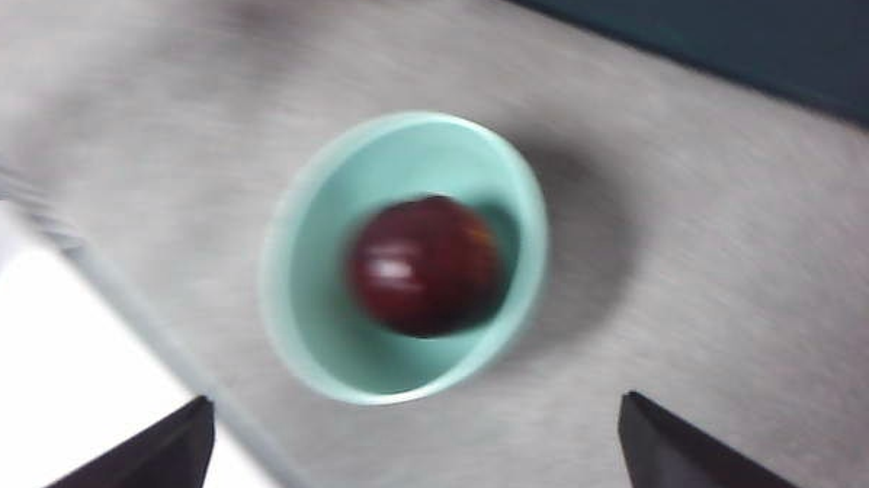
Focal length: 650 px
Determine whether the bowl at column 302, row 304 is within 0.07 m of the end-effector fingertips.
No.
